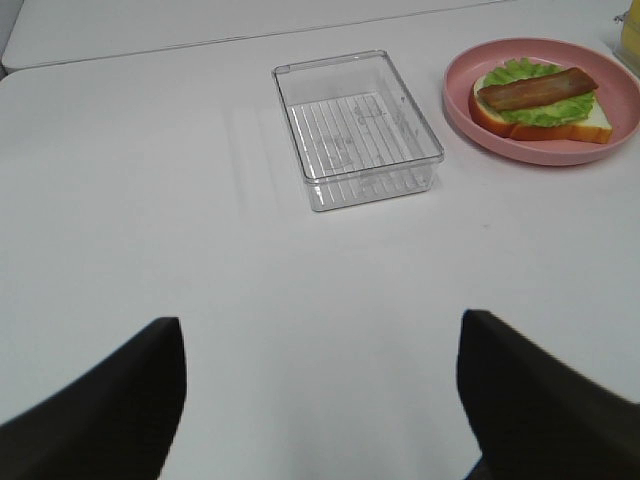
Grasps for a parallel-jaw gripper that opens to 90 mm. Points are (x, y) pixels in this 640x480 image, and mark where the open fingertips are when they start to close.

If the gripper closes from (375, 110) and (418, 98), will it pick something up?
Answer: Yes

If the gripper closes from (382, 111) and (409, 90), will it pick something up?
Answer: Yes

